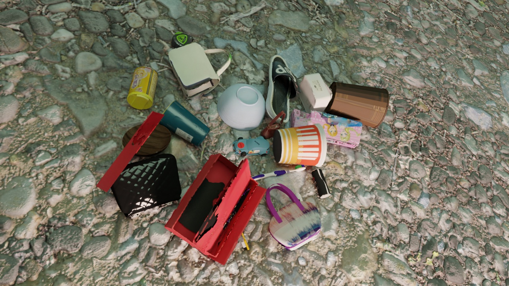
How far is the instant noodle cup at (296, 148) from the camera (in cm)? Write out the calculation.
Opposite edges: (273, 145), (327, 145)
Physical size ≈ 15.2 cm
Size in pixels = 327 − 273 = 54 px
Focal length ≈ 360 px
Distance from the camera = focal length × physical size ÷ size in pixels = 360 × 15.2 ÷ 54 = 101.3 cm
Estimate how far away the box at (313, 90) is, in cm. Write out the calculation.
Opposite edges: (317, 73), (317, 111)
Physical size ≈ 12.1 cm
Size in pixels = 111 − 73 = 38 px
Distance from the camera = focal length × physical size ÷ size in pixels = 360 × 12.1 ÷ 38 = 114.6 cm
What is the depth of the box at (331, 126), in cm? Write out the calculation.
Opposite edges: (291, 118), (360, 136)
Physical size ≈ 22.2 cm
Size in pixels = √((360 − 291)² + (136 − 118)²) = 71 px
Distance from the camera = focal length × physical size ÷ size in pixels = 360 × 22.2 ÷ 71 = 112.6 cm
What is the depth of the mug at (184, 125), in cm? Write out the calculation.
Opposite edges: (165, 110), (205, 137)
Physical size ≈ 13.1 cm
Size in pixels = √((205 − 165)² + (137 − 110)²) = 48 px
Distance from the camera = focal length × physical size ÷ size in pixels = 360 × 13.1 ÷ 48 = 98.2 cm
